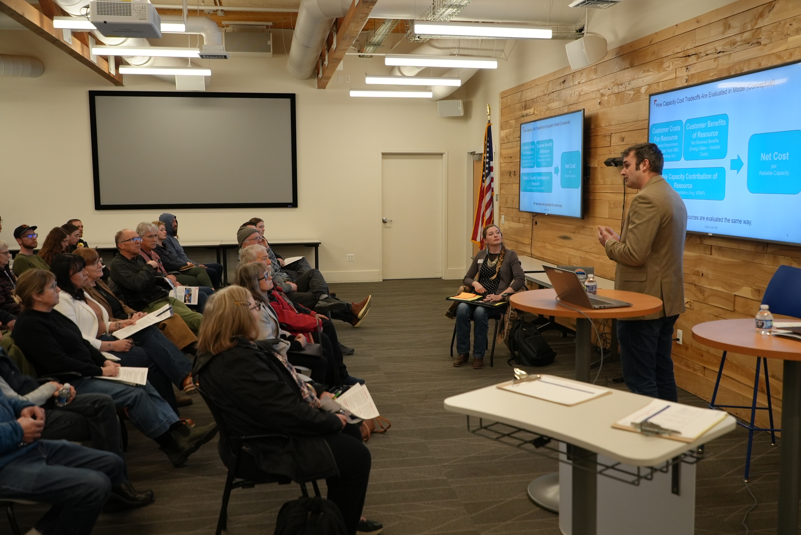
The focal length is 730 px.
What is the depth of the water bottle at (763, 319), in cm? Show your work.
Edge pixels: (764, 304), (763, 334)
Actual size ≈ 12.1 cm
Size in the image = √((764 - 763)² + (334 - 304)²) = 30 px
Distance from the camera = focal length · actual size / size in the image = 730 · 12.1 / 30 = 294.4 cm
